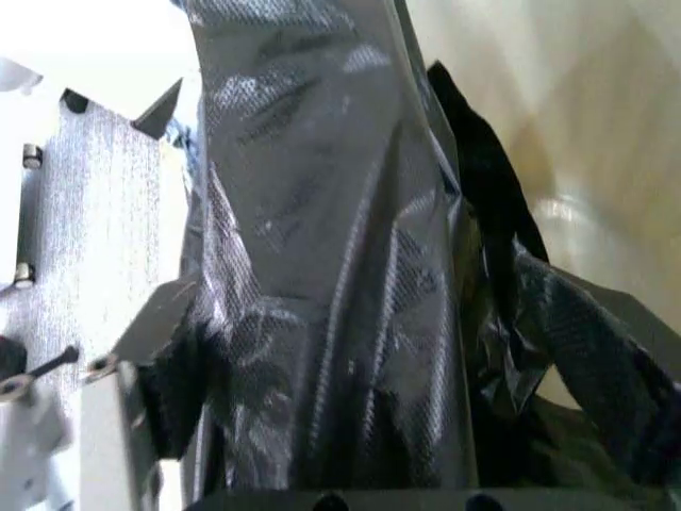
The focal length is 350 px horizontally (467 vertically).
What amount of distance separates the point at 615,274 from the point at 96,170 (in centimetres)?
103.7

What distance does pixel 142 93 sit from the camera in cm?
61.7

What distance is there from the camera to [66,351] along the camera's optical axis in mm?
837

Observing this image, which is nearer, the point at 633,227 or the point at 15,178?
the point at 633,227

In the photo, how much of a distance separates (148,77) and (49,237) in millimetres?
633

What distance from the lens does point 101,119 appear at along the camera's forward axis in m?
0.884

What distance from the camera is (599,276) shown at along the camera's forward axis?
27.7 centimetres

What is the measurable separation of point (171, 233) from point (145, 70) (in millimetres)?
225

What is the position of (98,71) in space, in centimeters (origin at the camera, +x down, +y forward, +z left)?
(-23.0, 56.3, 39.1)

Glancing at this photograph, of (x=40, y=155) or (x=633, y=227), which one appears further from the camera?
(x=40, y=155)

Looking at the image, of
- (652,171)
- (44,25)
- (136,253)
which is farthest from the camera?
(136,253)

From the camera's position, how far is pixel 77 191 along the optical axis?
90.4 centimetres

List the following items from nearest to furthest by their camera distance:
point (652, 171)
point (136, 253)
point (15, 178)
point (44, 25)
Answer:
point (652, 171)
point (44, 25)
point (136, 253)
point (15, 178)

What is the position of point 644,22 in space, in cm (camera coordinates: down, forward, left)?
(-14.9, 28.8, -26.1)

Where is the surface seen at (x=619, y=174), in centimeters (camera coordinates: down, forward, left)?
(-5.3, 28.5, -23.8)

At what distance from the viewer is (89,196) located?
86.8cm

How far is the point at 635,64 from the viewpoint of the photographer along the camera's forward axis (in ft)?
0.946

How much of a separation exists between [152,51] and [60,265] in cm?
62.5

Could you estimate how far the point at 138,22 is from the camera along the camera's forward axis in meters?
0.497

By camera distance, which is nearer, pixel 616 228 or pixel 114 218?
pixel 616 228

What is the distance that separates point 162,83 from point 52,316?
0.626m

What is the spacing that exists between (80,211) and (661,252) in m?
1.107

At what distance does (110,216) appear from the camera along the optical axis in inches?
31.67
